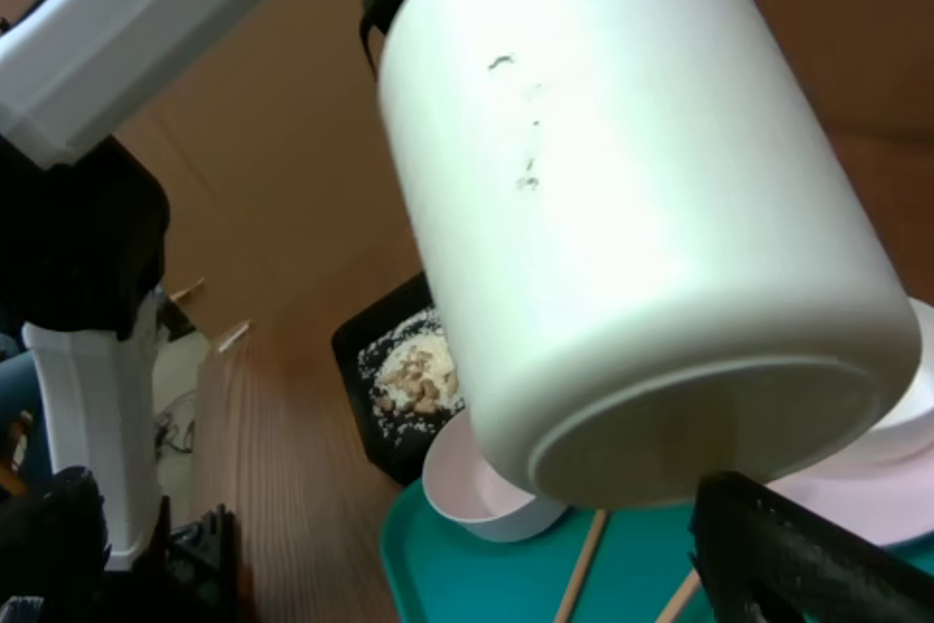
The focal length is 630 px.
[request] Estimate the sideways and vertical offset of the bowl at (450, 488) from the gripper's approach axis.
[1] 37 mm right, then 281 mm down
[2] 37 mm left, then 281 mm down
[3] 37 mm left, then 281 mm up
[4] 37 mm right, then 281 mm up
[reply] 1
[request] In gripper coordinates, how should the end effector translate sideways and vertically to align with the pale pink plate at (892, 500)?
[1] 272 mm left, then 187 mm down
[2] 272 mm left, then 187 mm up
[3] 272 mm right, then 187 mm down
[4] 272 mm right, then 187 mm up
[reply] 3
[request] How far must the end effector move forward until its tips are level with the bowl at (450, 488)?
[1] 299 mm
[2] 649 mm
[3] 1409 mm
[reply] 1
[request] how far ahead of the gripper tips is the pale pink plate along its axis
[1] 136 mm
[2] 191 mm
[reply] 2
